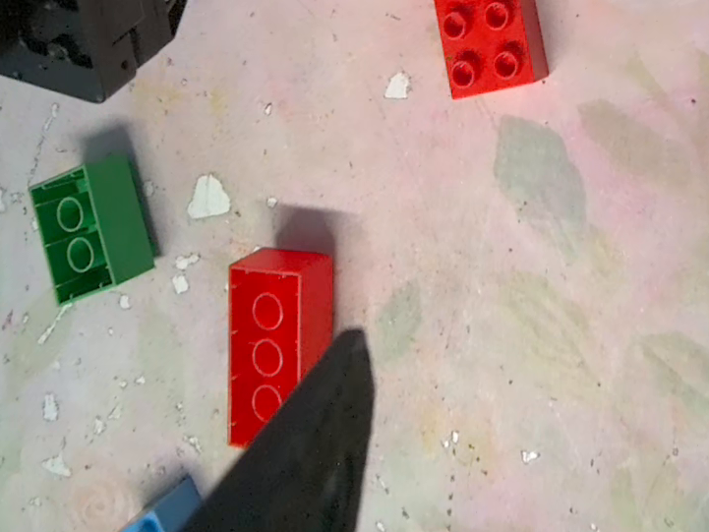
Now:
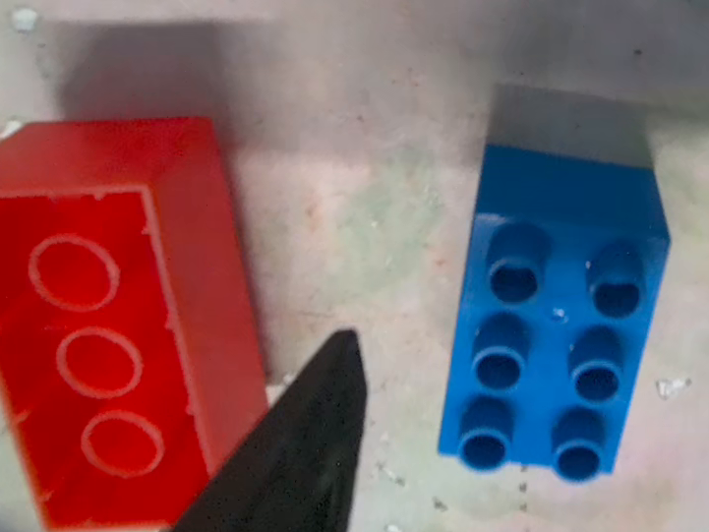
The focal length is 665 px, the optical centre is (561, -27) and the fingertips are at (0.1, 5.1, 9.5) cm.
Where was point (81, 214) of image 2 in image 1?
[275, 283]
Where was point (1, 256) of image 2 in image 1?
[243, 298]
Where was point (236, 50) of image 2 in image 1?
[346, 226]
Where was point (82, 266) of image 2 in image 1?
[270, 308]
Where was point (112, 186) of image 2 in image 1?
[288, 272]
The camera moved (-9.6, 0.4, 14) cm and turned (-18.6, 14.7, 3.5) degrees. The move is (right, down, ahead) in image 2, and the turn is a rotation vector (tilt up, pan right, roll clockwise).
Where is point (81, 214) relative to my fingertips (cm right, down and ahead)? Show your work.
Same point in image 1: (275, 283)
Lens distortion: small, but non-square pixels can throw off triangulation
Estimated depth ≈ 10.0 cm
Right of the camera ≈ -7.3 cm
Down from the camera ≈ 3.4 cm
Offset = (right, down, depth) - fingertips = (-7.3, 3.4, 10.0) - (0.1, 5.1, 9.5) = (-7.4, -1.7, 0.5) cm
Between the fingers? no
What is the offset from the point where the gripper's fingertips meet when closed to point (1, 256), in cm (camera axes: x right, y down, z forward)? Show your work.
Same point in image 1: (243, 298)
Lens distortion: small, but non-square pixels can throw off triangulation
Estimated depth ≈ 10.1 cm
Right of the camera ≈ -8.6 cm
Down from the camera ≈ 4.0 cm
Offset = (right, down, depth) - fingertips = (-8.6, 4.0, 10.1) - (0.1, 5.1, 9.5) = (-8.7, -1.1, 0.6) cm
Between the fingers? no
